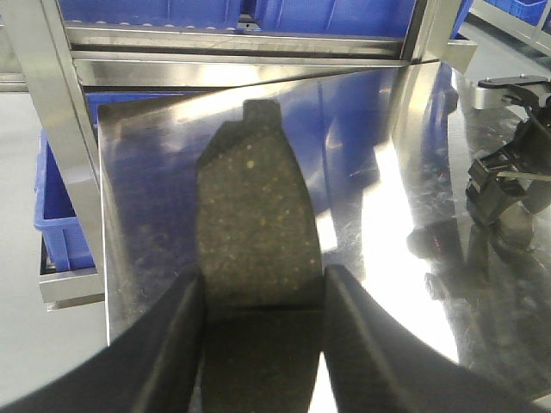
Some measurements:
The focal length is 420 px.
Comparing the surface at 510,371 with the surface at 346,163, the object at greater depth is the surface at 346,163.
Comparing the surface at 393,259 with the surface at 23,385, the object at greater depth is the surface at 23,385.
Comparing the surface at 330,77 with the surface at 183,246, the object at greater depth is the surface at 330,77.
Relative to the camera, the surface at 540,269 sits at a depth of 17.3 in.
